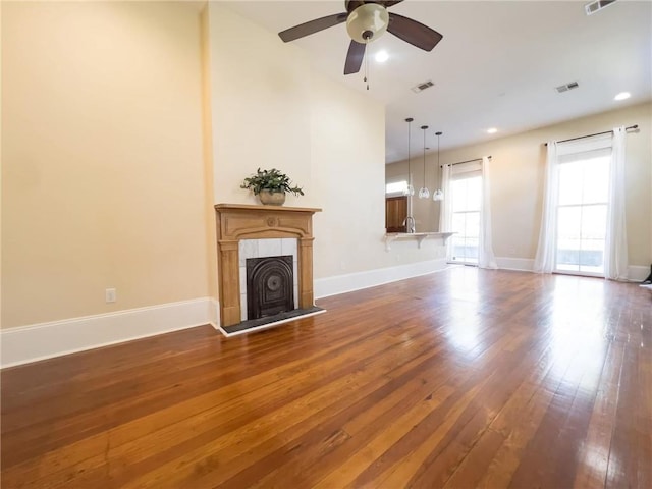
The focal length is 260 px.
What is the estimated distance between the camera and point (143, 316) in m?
2.62

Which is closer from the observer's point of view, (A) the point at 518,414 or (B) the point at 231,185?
(A) the point at 518,414

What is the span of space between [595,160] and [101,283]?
8.32 metres

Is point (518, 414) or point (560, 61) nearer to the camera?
point (518, 414)

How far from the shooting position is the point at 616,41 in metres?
3.22

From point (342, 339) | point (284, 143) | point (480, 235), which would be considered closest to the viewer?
point (342, 339)

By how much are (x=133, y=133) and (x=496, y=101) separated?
5598 mm

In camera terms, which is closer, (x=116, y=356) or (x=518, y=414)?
(x=518, y=414)

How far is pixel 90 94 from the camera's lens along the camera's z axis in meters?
2.36

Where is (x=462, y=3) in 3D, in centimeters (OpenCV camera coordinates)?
(140, -248, 269)

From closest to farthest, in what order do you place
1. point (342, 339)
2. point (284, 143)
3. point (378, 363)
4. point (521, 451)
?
point (521, 451) < point (378, 363) < point (342, 339) < point (284, 143)

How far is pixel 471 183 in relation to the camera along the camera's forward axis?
23.3 feet

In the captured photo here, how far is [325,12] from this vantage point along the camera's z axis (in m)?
2.83

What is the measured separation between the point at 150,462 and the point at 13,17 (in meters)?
3.37

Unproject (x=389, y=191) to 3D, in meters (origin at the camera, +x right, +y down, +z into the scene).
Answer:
(2.16, -1.81, 8.86)

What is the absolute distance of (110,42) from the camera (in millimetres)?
2439

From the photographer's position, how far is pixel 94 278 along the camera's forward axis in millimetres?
2408

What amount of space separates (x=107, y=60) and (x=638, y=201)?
322 inches

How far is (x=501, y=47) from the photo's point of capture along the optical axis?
332 centimetres

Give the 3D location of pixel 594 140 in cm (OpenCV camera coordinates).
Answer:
(538, -209, 524)

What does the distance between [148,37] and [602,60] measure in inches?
222

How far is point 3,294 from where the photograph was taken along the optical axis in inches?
81.7

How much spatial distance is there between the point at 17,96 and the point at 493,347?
445 cm
